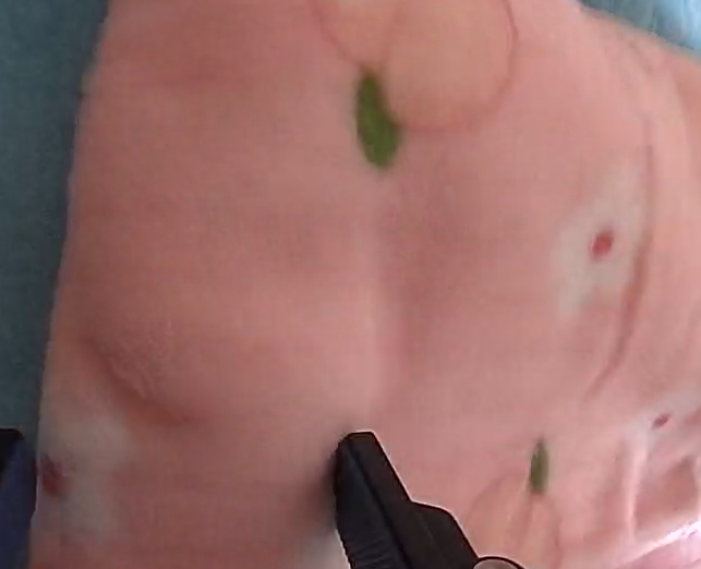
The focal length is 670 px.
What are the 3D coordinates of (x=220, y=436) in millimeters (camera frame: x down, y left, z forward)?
(25, 20, 106)

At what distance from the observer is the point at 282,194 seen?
0.110 meters

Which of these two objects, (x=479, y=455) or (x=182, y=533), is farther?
(x=479, y=455)

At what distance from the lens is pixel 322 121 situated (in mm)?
114

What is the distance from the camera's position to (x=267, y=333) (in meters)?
0.108

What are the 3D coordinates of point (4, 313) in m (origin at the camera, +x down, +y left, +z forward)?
(0.007, 0.077, 0.137)

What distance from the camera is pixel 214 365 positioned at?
4.10 inches

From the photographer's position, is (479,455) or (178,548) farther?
(479,455)

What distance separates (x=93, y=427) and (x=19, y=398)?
0.048 m

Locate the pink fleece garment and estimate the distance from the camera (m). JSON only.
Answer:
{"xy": [395, 286], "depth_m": 0.125}

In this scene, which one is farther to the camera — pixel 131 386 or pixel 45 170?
pixel 45 170

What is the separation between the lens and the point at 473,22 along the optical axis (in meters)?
0.129

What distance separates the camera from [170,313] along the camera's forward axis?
0.336ft

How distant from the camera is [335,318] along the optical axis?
11.6 centimetres

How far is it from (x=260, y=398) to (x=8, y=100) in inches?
3.68

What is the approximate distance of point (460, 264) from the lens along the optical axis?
133 mm

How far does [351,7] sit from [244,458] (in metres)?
0.081

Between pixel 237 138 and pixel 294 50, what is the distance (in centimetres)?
1.9
